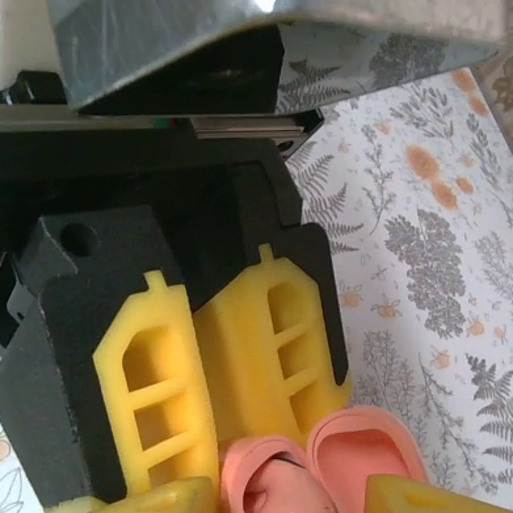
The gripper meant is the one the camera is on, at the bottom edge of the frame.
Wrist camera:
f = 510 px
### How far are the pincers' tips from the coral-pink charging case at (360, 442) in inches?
0.7 inches

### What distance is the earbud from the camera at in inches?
3.7 inches

